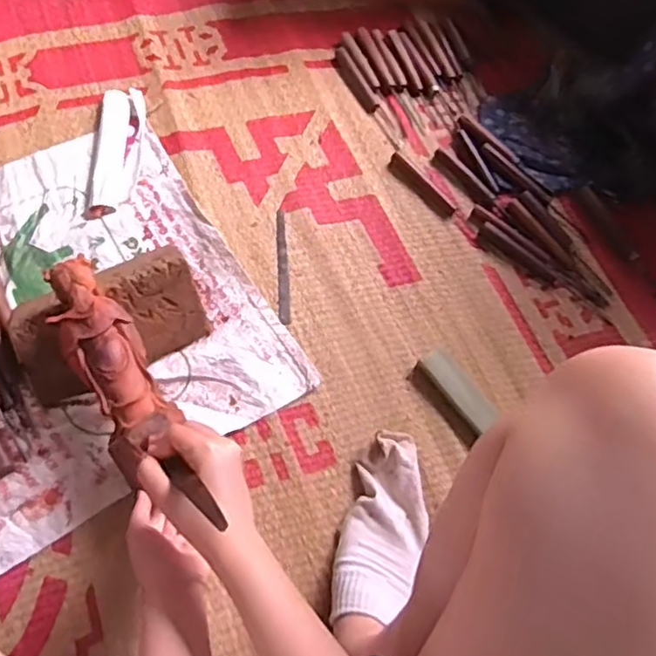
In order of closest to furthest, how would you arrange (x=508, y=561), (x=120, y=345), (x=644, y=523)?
(x=644, y=523) < (x=508, y=561) < (x=120, y=345)

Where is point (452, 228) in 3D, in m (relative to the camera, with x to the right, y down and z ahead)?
(0.167, -0.137, 0.871)

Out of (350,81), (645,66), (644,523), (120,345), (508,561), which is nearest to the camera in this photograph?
(644,523)

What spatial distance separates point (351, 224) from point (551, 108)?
353 mm

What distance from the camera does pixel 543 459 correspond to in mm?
407

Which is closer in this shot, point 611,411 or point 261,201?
point 611,411

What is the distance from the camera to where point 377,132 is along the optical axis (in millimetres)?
919

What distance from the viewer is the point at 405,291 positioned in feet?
2.743

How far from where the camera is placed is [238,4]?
38.65 inches

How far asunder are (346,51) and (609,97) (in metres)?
0.376

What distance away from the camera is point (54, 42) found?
92.0 cm

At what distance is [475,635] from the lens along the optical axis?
0.422m

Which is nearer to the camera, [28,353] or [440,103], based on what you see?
[28,353]

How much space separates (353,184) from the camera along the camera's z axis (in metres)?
0.884

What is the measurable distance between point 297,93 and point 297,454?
532mm

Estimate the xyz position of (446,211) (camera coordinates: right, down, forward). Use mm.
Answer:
(161, -163, 880)

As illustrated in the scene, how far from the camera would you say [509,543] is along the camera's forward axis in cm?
41.2

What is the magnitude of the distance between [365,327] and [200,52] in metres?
0.505

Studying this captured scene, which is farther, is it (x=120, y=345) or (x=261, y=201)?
(x=261, y=201)

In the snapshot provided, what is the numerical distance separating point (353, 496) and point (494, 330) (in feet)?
0.895

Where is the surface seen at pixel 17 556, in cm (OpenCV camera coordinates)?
(-32.2, 23.3, 66.2)

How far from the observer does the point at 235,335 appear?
2.517 ft

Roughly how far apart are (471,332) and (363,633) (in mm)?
373
